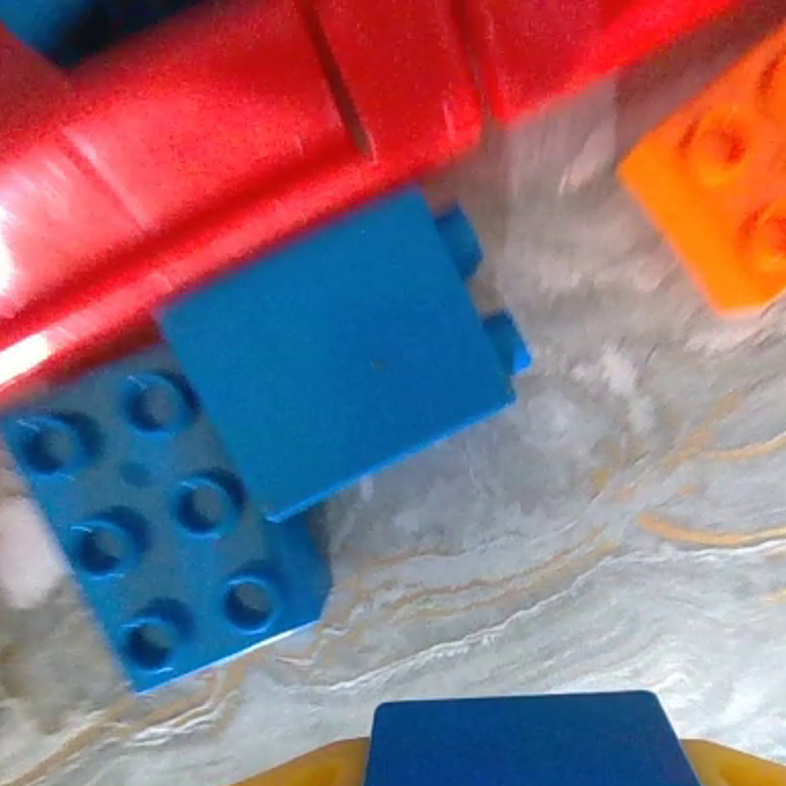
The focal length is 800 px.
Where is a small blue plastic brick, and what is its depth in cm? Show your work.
Location: (192, 580)
Endpoints: (99, 370), (244, 650)
Size in pixels = √((244 − 99)² + (650 − 370)²) = 315 px
Real size ≈ 4.7 cm
Distance from the camera = focal length × real size / size in pixels = 800 × 4.7 / 315 = 11.9 cm
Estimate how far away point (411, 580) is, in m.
0.145
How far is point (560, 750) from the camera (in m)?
0.084
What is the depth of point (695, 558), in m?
0.150
